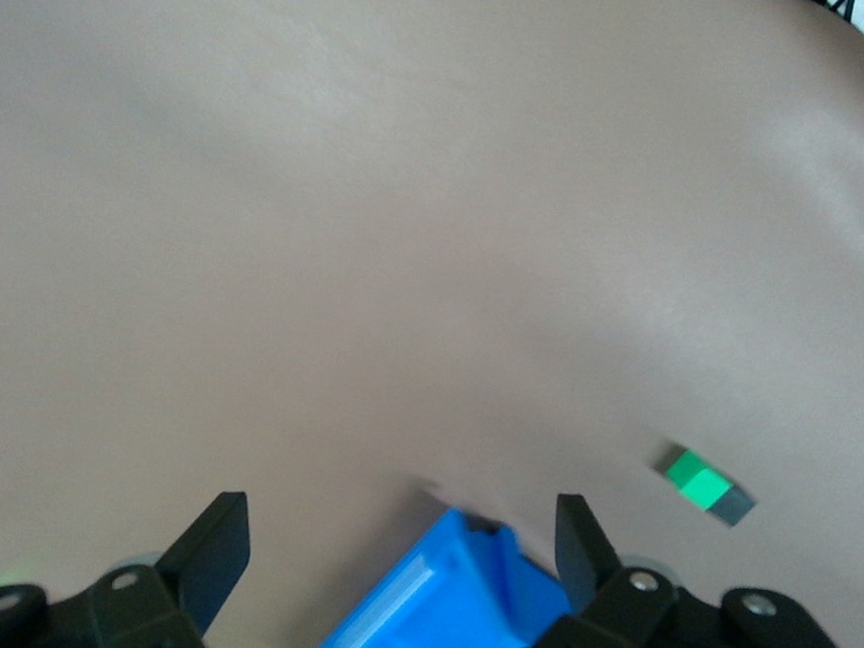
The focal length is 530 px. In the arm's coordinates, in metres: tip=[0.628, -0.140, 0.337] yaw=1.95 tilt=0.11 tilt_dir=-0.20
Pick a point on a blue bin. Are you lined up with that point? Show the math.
Blue bin: pixel (481, 574)
Spot straight below the gripper: (445, 333)
Error right in the image ~ 0.030 m
Error up in the image ~ -0.186 m
Image right, in the arm's axes = (cos(yaw), sin(yaw)) = (cos(1.95), sin(1.95)) = (-0.370, 0.929)
Image up, in the arm's axes = (-sin(yaw), cos(yaw)) = (-0.929, -0.370)
Move = error right * image right + error up * image up = 0.030 * (-0.370, 0.929) + (-0.186) * (-0.929, -0.370) = (0.162, 0.097) m
Goal = tip + move = (0.628, -0.140) + (0.162, 0.097) = (0.790, -0.043) m
Distance to move = sqrt(0.162**2 + 0.097**2) = 0.189 m
Lined up (within 0.02 m)? 0.189 >= 0.02, so no
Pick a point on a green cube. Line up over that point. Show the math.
Green cube: pixel (697, 479)
Spot straight below the gripper: (445, 333)
Error right in the image ~ 0.228 m
Error up in the image ~ -0.131 m
Image right, in the arm's axes = (cos(yaw), sin(yaw)) = (cos(1.95), sin(1.95)) = (-0.370, 0.929)
Image up, in the arm's axes = (-sin(yaw), cos(yaw)) = (-0.929, -0.370)
Move = error right * image right + error up * image up = 0.228 * (-0.370, 0.929) + (-0.131) * (-0.929, -0.370) = (0.037, 0.260) m
Goal = tip + move = (0.628, -0.140) + (0.037, 0.260) = (0.665, 0.120) m
Distance to move = sqrt(0.037**2 + 0.260**2) = 0.263 m
Lined up already (within 0.02 m)? 0.263 >= 0.02, so no
